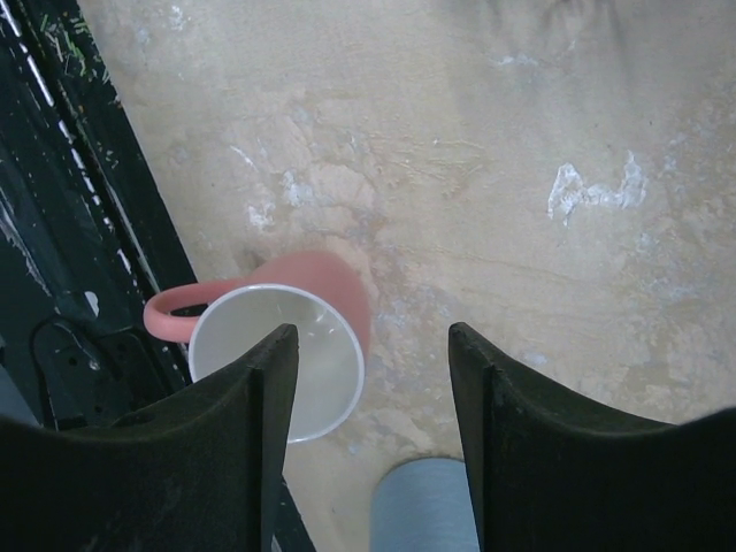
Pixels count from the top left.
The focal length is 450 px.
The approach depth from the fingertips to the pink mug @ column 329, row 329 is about 8.1 centimeters.
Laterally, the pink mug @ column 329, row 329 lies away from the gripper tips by 2.9 centimeters left.
